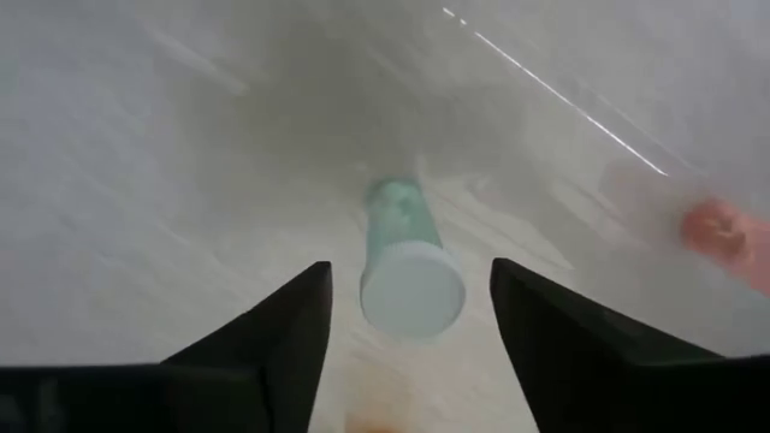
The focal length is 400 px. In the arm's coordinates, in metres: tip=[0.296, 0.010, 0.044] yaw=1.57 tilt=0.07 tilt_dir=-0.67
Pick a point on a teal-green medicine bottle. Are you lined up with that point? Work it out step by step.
Teal-green medicine bottle: pixel (407, 267)
Going straight down, the gripper lands at: (421, 281)
Error right in the image ≈ -0.004 m
Error up in the image ≈ 0.013 m
Image right, in the arm's axes = (cos(yaw), sin(yaw)) = (cos(1.57), sin(1.57)) = (0.001, 1.000)
Image up, in the arm's axes = (-sin(yaw), cos(yaw)) = (-1.000, 0.001)
Move = error right × image right + error up × image up = -0.004 × (0.001, 1.000) + 0.013 × (-1.000, 0.001) = (-0.013, -0.004) m
New position = tip + move = (0.296, 0.010) + (-0.013, -0.004) = (0.283, 0.006) m
Distance to move = √((-0.013)² + (-0.004)²) = 0.014 m
Lined up (within 0.02 m)? 0.014 < 0.02, so yes
